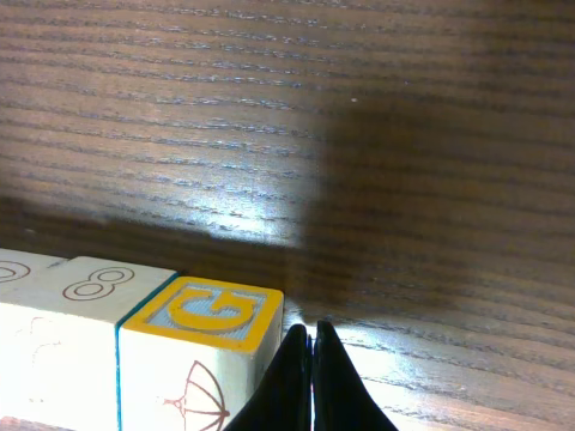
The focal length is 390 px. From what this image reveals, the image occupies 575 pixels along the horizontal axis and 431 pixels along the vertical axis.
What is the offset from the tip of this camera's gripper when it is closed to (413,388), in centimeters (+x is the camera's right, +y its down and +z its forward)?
(3.1, 1.3, 1.0)

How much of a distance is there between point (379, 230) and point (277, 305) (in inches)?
1.24

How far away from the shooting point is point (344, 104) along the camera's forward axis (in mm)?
91

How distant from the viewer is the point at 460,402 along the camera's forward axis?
0.103 metres

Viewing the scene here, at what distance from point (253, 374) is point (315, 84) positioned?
2.59 inches

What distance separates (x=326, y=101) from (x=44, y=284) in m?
0.081

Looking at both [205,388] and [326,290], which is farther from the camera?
[326,290]

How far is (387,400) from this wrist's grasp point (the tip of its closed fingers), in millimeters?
32

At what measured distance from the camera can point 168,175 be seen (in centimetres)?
10.4

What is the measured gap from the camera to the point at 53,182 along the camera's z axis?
111 millimetres

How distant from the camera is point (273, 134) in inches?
3.78

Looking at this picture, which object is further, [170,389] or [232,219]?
[232,219]

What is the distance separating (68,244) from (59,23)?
0.059m

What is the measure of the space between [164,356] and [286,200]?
4.5 centimetres

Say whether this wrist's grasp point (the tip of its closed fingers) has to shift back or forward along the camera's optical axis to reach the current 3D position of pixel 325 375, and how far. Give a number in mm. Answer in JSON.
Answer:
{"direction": "back", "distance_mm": 27}

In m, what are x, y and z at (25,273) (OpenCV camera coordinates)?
(-0.067, 0.015, 0.101)

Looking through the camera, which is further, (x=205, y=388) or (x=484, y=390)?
(x=484, y=390)

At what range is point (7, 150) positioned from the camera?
111 millimetres

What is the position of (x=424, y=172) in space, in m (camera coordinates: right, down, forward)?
(0.033, -0.010, 0.091)

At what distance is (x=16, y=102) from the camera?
0.352 ft

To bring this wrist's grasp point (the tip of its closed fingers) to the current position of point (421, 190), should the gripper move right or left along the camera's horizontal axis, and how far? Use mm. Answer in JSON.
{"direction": "right", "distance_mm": 28}

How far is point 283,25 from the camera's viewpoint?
90 millimetres

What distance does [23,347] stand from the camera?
0.087 metres

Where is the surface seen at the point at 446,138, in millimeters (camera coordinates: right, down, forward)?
(37, -18, 89)
